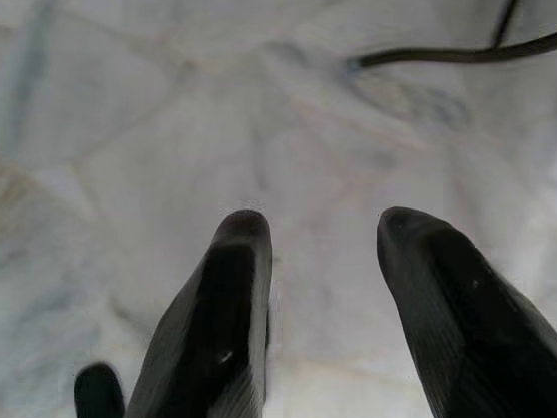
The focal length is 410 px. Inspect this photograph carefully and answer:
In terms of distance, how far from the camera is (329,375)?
647 mm

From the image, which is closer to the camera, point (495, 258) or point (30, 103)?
point (495, 258)

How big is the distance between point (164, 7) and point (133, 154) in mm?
322

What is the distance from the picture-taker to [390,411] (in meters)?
0.632

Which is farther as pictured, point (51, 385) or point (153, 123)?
point (153, 123)

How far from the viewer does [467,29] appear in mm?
808

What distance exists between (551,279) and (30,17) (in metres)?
1.129

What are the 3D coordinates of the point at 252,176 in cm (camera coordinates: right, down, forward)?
(-4.6, -5.7, 72.6)

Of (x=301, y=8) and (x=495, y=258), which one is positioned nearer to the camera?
(x=495, y=258)

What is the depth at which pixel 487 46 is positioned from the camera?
80.0 cm

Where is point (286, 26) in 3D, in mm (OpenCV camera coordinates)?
(15, -372, 813)

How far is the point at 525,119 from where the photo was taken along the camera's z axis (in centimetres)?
77.7

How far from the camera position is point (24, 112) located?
0.819m

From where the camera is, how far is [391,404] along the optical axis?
634 millimetres

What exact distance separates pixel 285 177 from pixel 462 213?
1.045ft

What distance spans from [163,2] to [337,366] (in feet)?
2.564

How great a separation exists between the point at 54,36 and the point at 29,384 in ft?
2.203

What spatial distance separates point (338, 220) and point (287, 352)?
0.758ft

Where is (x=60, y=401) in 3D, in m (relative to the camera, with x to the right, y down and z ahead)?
(-0.354, 0.312, 0.666)

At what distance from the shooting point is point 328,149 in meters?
0.730

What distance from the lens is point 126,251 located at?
70.7cm
